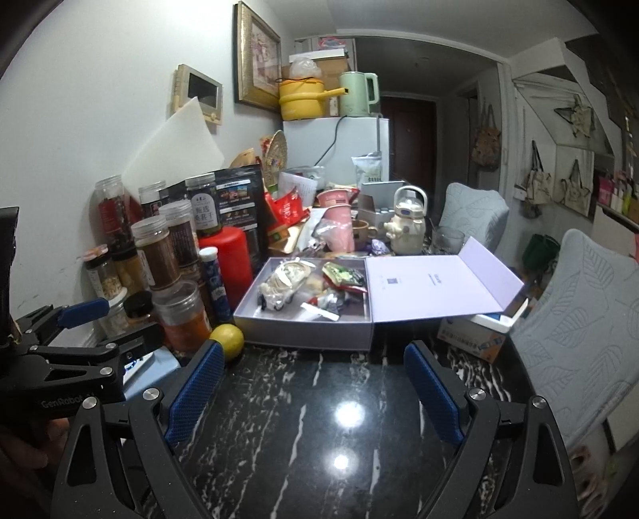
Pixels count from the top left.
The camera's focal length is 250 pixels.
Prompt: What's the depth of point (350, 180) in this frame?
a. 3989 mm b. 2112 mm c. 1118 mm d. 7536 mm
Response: c.

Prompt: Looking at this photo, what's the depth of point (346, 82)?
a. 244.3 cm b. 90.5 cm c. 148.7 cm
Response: b.

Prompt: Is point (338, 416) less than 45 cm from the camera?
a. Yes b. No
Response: a.

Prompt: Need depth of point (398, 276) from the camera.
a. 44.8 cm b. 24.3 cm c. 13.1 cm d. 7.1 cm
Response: a.

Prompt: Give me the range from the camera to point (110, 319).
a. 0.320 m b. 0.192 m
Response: a.

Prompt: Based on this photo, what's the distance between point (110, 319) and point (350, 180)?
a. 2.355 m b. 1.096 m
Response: b.

